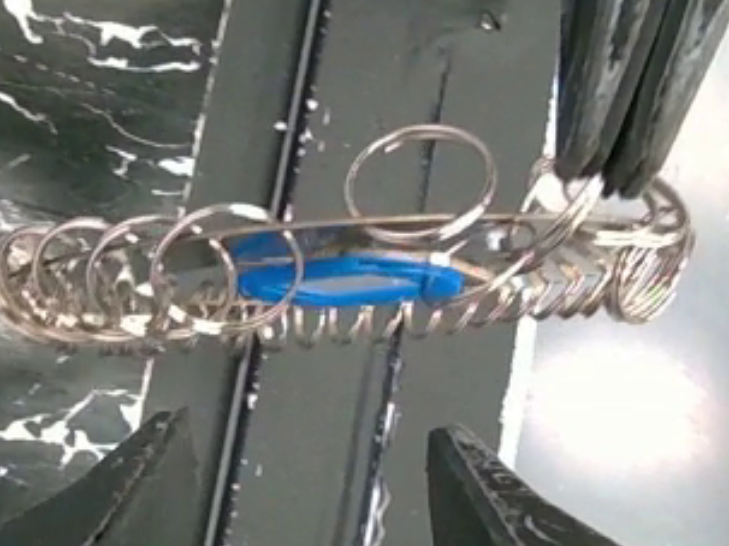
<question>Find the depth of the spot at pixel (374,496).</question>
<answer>~39.5 centimeters</answer>
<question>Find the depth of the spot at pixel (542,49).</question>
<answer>~45.3 centimeters</answer>
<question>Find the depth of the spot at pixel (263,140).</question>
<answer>~40.2 centimeters</answer>
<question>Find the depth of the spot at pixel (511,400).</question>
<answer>~42.9 centimeters</answer>
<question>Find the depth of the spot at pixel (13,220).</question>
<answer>~34.7 centimeters</answer>
